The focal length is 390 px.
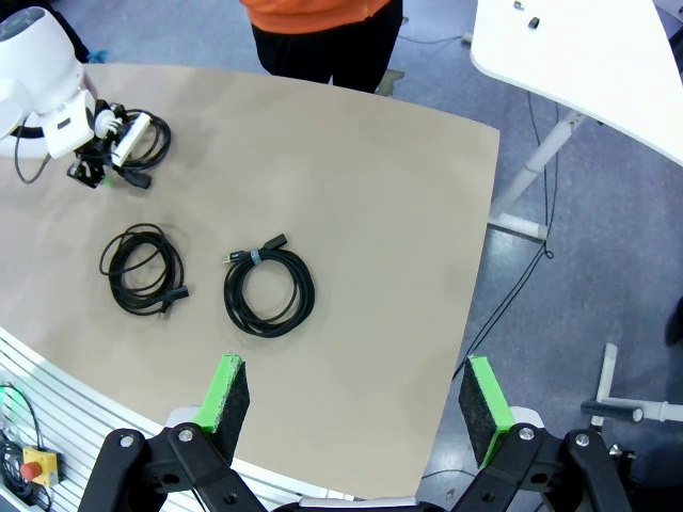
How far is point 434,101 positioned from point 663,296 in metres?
1.426

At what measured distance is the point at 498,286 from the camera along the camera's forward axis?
142.4 centimetres

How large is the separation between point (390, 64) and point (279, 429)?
5.592ft

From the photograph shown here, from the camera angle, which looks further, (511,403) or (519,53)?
(511,403)

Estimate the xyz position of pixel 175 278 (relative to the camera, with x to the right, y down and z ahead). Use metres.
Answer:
(-0.251, 0.020, 0.542)

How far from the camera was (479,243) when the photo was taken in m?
0.540

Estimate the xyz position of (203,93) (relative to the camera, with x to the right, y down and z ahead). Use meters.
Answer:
(-0.254, -0.312, 0.622)

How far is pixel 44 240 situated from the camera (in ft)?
1.858

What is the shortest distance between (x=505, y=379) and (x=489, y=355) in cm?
11.5

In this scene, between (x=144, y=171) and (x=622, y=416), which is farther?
(x=622, y=416)

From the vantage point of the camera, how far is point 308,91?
612 mm

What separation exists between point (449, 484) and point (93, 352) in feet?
4.326

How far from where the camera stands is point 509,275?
143.2cm

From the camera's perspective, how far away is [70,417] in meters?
0.628

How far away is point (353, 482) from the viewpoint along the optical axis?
0.467 meters

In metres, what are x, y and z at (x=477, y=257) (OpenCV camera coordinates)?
(0.192, -0.012, 0.536)

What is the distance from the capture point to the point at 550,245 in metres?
1.450

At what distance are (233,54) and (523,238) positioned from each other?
1.665 metres

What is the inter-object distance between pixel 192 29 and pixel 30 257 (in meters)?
1.891

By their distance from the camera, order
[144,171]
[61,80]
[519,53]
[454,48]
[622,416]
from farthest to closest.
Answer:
[454,48], [622,416], [519,53], [144,171], [61,80]

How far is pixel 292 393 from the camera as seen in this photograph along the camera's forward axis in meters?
0.499

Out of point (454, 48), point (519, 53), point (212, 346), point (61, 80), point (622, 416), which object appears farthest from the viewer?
point (454, 48)
